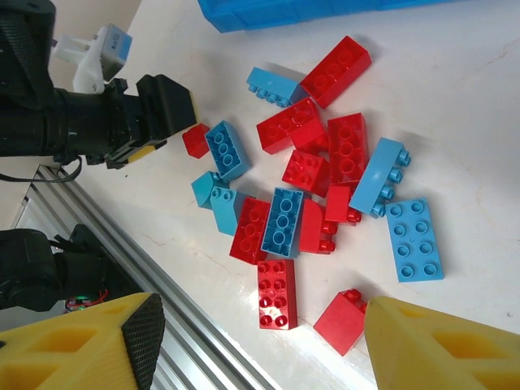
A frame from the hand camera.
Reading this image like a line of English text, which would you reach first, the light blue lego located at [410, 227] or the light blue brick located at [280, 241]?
The light blue brick.
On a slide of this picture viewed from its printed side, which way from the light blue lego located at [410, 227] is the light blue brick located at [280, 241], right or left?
Left.
